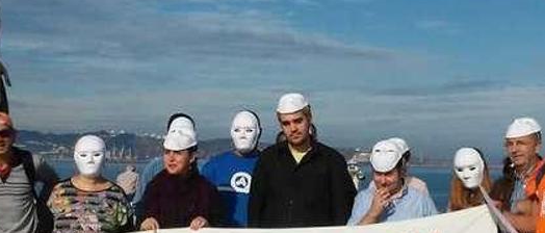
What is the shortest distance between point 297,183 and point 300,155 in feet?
0.54

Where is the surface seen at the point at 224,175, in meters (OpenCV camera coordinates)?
(-0.30, 0.36, 6.52)

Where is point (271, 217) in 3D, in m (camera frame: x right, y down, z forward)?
(0.00, 0.58, 5.99)

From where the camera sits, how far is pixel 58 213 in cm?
597

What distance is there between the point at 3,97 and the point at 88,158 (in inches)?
131

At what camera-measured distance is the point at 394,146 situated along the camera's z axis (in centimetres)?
553

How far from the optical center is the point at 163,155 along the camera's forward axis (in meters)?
6.29

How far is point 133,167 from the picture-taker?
730 cm

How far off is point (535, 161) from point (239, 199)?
1.84 metres

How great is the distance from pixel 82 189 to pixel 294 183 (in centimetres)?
121

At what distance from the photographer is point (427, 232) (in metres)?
5.39

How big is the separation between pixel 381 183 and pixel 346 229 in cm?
33

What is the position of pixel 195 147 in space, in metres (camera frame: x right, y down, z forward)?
(-0.45, 0.18, 6.13)

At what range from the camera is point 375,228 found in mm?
5407

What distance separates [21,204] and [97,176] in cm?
45

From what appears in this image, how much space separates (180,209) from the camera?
591cm

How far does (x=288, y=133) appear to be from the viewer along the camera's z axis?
5.86 meters

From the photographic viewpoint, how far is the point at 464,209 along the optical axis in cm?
553
